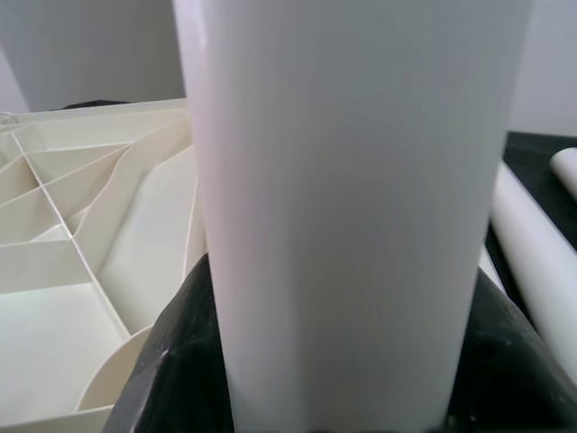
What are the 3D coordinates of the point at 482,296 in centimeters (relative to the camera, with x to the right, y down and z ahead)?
(3.4, 1.5, 6.4)

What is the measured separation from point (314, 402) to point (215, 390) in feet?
0.056

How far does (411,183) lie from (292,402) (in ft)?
0.123

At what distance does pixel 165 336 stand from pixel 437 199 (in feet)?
0.153

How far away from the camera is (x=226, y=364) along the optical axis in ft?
0.198

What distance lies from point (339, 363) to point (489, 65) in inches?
1.78

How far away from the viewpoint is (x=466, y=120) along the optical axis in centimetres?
4.6

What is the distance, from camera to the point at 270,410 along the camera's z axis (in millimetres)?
57

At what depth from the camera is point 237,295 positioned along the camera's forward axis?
54 mm

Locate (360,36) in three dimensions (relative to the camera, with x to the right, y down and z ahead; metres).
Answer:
(0.008, -0.020, 0.042)

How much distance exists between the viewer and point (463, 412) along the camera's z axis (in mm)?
61

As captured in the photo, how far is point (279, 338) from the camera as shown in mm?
53

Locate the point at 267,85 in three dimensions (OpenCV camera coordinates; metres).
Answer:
(-0.003, -0.016, 0.045)

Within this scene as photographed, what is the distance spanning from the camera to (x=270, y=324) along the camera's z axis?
0.174ft

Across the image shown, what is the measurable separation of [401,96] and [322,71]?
0.010 m

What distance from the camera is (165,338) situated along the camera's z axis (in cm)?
5.8

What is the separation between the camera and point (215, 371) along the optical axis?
0.060m
